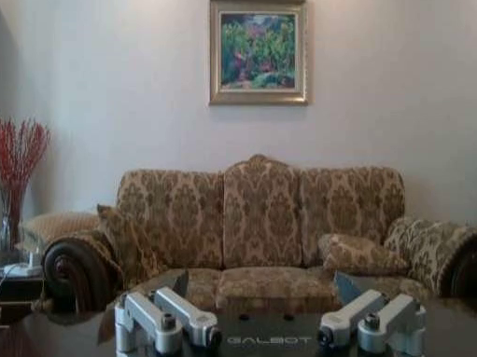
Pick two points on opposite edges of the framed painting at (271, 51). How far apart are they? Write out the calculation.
Physical span ≈ 77.3 cm
Edges: (210, 51), (305, 51)
Span in pixels = 305 - 210 = 95 px
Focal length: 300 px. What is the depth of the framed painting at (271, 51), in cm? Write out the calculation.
Distance from the camera = focal length * physical span / span in pixels = 300 * 77.3 / 95 = 244.1 cm
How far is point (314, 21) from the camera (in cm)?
249.5
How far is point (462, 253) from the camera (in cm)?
150.0
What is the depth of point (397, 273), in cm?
162.0
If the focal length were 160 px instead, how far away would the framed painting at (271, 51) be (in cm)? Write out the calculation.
Distance from the camera = focal length * physical span / span in pixels = 160 * 77.3 / 95 = 130.2 cm
